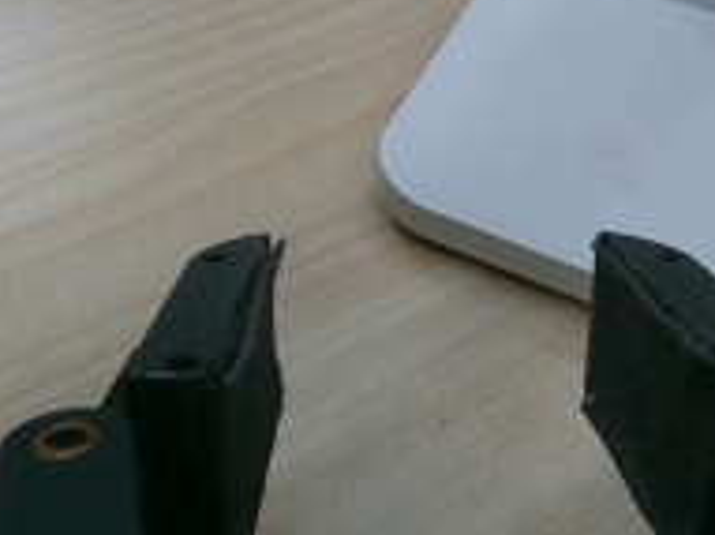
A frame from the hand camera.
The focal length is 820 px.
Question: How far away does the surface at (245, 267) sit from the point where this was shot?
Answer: Roughly 90 millimetres

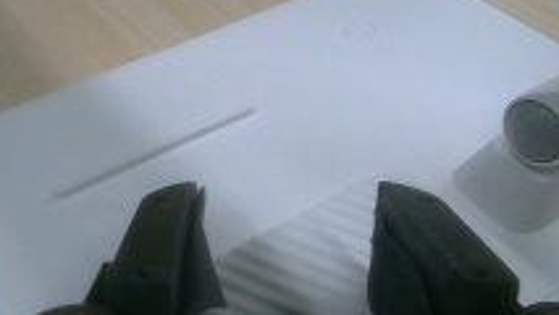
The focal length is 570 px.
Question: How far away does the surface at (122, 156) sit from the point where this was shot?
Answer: Roughly 142 millimetres

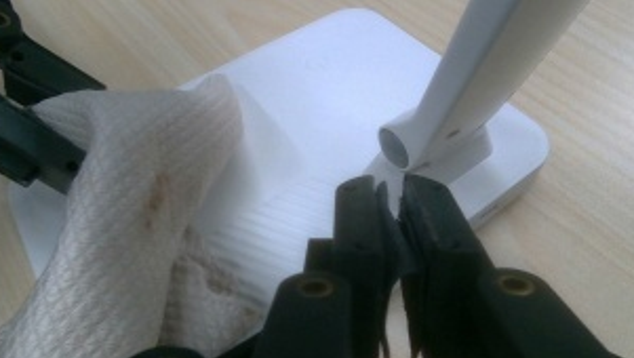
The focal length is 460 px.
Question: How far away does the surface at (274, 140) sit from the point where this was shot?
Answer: Roughly 174 millimetres

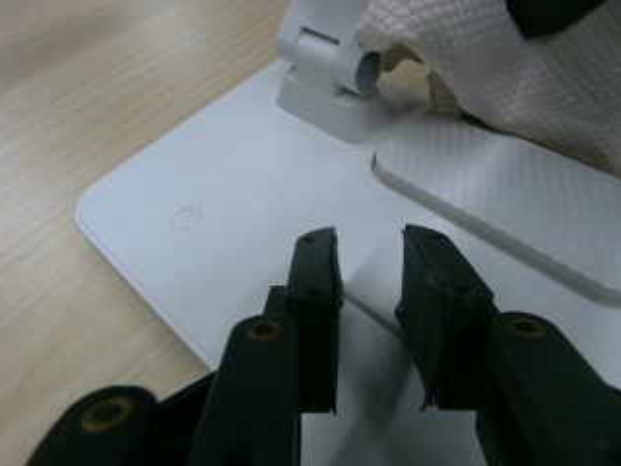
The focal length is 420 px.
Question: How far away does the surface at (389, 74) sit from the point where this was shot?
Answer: Roughly 208 millimetres

